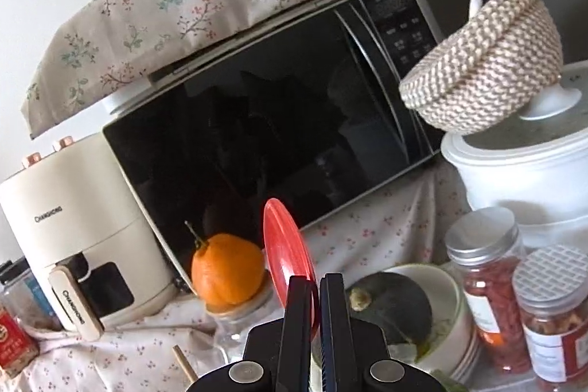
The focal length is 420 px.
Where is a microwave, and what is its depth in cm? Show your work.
Position in the image: (295, 113)
Edges: (247, 32), (332, 212)
Apparent size = √((332 - 247)² + (212 - 32)²) = 199 px
Real size ≈ 26.3 cm
Depth = focal length × real size / apparent size = 420 × 26.3 / 199 = 55.5 cm
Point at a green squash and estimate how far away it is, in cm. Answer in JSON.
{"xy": [390, 302], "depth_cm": 34.5}
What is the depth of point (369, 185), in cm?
57.3
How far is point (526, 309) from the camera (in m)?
0.250
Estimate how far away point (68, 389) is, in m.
0.506
